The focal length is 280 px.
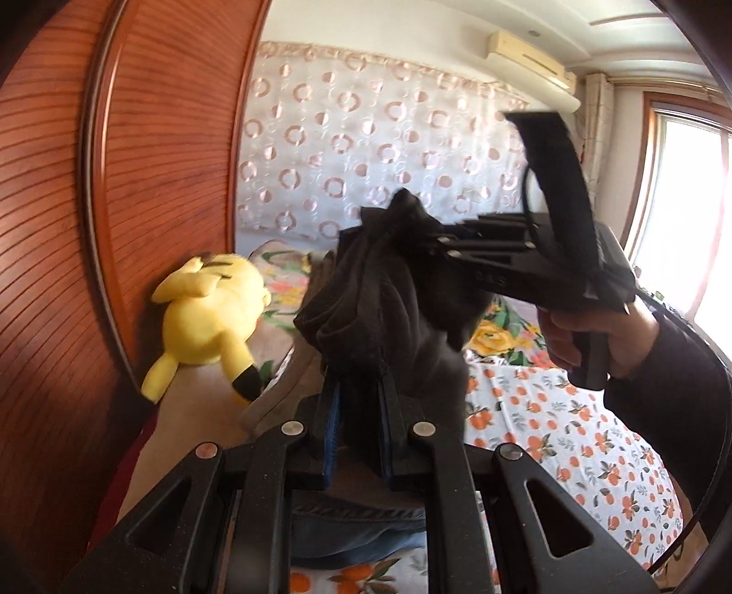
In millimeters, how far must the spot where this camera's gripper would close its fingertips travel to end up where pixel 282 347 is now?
563

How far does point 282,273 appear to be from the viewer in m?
1.083

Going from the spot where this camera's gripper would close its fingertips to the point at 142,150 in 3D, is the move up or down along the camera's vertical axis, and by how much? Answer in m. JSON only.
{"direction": "up", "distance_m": 0.363}

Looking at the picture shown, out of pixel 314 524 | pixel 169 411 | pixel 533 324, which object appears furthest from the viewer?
pixel 533 324

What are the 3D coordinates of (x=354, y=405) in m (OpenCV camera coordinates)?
(-0.002, 0.041, 0.113)

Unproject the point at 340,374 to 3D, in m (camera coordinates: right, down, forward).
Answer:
(-0.008, 0.026, 0.109)

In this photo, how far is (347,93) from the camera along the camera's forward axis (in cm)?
148.4

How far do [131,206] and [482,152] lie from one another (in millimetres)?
2121

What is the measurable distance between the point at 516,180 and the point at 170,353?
2384 mm

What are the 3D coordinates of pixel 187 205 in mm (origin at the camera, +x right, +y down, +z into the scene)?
(-491, -292, 665)

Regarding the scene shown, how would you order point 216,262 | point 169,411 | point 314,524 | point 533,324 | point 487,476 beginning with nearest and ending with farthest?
point 487,476
point 314,524
point 169,411
point 216,262
point 533,324

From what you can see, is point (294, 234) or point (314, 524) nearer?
point (314, 524)

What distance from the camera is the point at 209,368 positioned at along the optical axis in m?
0.531

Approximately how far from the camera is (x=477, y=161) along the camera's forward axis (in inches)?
69.22

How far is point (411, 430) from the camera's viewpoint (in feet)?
0.249

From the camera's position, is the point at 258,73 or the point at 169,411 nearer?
the point at 169,411

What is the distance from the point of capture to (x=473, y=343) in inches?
38.54

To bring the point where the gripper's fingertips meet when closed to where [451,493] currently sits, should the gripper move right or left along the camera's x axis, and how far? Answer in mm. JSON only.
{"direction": "right", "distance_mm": 21}

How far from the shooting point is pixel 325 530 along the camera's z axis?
0.117 metres

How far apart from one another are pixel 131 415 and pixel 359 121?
1948mm

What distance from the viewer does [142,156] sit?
39.6 centimetres

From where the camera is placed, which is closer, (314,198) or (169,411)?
(169,411)

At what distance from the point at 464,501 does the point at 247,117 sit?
7.037 ft

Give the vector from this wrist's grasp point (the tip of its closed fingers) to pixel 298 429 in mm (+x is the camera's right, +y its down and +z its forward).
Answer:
(-17, 1, -55)

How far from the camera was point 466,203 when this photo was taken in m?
1.928

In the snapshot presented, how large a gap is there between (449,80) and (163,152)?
1.917 metres

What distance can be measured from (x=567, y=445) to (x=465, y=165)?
6.518 feet
